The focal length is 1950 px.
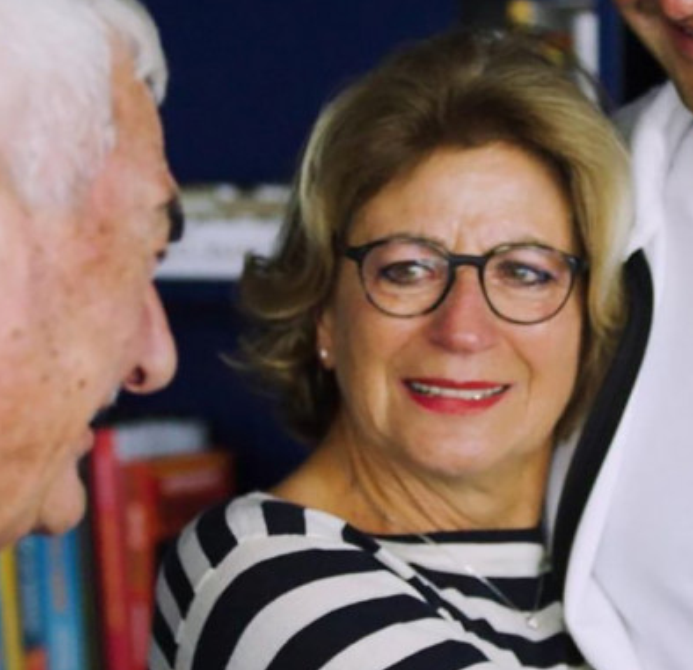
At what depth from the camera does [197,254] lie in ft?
9.20

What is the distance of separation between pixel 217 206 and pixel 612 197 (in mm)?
984

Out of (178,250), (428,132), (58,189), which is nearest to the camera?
(58,189)

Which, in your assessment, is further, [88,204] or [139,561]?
[139,561]

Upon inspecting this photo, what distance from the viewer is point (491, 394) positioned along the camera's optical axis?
6.32ft

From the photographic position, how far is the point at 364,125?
1951 millimetres

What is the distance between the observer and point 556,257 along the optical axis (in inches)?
76.5

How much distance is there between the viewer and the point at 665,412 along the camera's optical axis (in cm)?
196

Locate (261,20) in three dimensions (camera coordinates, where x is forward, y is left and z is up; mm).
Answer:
(3093, 136, 500)

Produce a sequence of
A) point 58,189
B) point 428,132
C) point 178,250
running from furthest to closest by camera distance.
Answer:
point 178,250, point 428,132, point 58,189

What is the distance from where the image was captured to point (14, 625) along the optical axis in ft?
9.57

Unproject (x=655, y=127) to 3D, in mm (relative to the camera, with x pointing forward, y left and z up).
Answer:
(2083, -333, 224)

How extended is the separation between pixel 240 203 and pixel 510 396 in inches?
39.1

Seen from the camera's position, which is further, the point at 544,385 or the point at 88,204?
the point at 544,385

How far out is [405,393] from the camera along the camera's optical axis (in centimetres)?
193

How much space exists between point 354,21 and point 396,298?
119cm

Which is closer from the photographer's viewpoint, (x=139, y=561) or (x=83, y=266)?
(x=83, y=266)

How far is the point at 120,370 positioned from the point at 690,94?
2.75 feet

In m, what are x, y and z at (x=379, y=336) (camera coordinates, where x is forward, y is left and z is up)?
(1.95, -0.03, 0.00)

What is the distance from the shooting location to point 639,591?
1931 mm

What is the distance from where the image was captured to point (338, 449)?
2019 mm

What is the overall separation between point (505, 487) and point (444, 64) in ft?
1.43

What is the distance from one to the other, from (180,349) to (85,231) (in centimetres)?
196
